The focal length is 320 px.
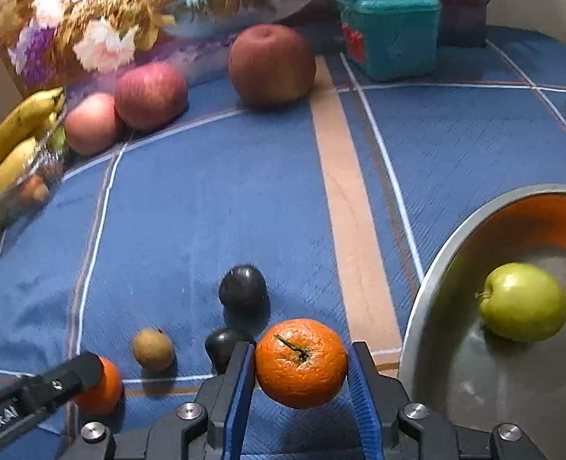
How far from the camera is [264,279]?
7.36 inches

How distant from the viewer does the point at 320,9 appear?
0.934 ft

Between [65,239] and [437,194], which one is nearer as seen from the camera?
[437,194]

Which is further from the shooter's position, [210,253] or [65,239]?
[65,239]

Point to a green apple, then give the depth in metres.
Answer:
(522, 302), 0.115 metres

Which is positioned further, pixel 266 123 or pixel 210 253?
pixel 266 123

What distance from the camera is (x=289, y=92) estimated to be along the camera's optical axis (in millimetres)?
259

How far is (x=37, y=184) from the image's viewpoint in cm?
28.9

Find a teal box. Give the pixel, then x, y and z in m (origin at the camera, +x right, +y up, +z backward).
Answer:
[387,33], at (0.086, 0.174, -0.231)

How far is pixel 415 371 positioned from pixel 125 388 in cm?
17.1

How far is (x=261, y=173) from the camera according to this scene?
233 millimetres

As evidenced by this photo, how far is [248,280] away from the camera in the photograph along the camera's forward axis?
6.67 inches

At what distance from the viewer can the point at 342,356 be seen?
0.11 metres

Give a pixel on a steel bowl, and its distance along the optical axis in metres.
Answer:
[435, 275], 0.134 metres

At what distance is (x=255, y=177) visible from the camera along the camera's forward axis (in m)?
0.23

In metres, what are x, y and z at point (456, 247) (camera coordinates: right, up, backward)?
(0.083, -0.007, -0.139)

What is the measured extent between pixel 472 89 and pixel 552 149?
96mm

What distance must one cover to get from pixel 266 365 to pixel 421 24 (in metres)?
0.29

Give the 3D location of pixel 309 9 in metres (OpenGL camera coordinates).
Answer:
(0.025, 0.238, -0.285)

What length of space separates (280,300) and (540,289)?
139mm
